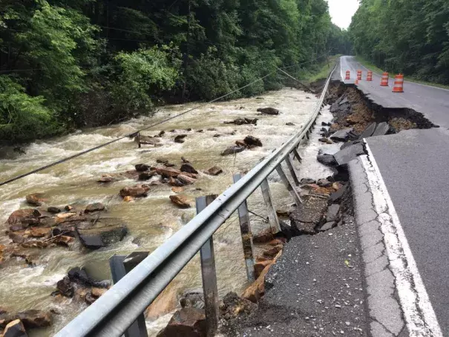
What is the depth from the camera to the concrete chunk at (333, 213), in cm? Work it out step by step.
Edges: (332, 204), (332, 221)
Actual size across the line of sight: about 22.3 cm
Size in the image = 221 - 204 = 17 px
Focal length: about 360 px
Depth = focal length * actual size / size in the image = 360 * 22.3 / 17 = 472.2 cm
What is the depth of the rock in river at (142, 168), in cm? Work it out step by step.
Edges: (135, 168), (150, 166)
Actual size across the line of sight: about 37.0 cm
Size in the image = sqrt((150 - 135)^2 + (168 - 166)^2) = 15 px
Depth = focal length * actual size / size in the image = 360 * 37.0 / 15 = 888.0 cm
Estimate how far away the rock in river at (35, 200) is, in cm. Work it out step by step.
Edges: (25, 199), (42, 199)
Actual size across the line of sight: about 32.7 cm
Size in the image = 42 - 25 = 17 px
Depth = focal length * actual size / size in the image = 360 * 32.7 / 17 = 692.5 cm
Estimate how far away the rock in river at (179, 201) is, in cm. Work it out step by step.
Edges: (169, 195), (189, 207)
Actual size across the line of sight: about 42.0 cm
Size in the image = sqrt((189 - 169)^2 + (207 - 195)^2) = 23 px
Depth = focal length * actual size / size in the image = 360 * 42.0 / 23 = 657.4 cm
